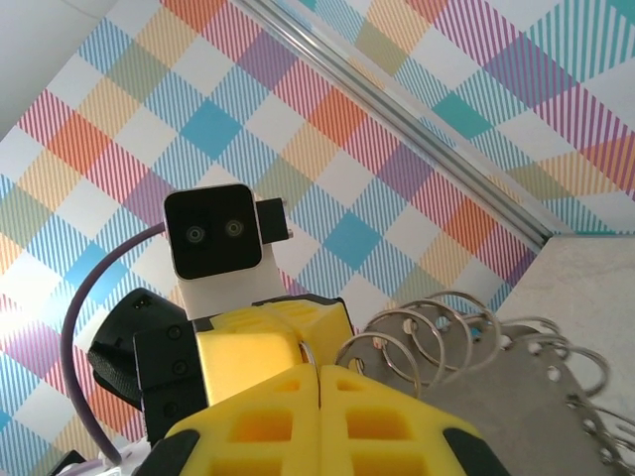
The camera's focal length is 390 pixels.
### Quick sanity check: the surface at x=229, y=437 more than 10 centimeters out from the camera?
Nope

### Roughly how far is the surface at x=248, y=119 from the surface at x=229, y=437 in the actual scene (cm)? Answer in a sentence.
The real-world distance between the surface at x=248, y=119 and the surface at x=229, y=437 is approximately 75.2 centimeters.

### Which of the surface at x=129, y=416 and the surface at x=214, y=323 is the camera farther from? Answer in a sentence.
Looking at the surface at x=129, y=416 and the surface at x=214, y=323, the one further back is the surface at x=129, y=416.

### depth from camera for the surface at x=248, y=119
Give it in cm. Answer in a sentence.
The surface at x=248, y=119 is at a depth of 75.8 centimeters.

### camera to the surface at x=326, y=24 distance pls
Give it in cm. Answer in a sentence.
In camera coordinates, the surface at x=326, y=24 has a depth of 67.8 centimeters.

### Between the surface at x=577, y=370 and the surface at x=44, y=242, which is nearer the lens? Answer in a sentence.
The nearer to the camera, of the surface at x=44, y=242 and the surface at x=577, y=370, is the surface at x=577, y=370.

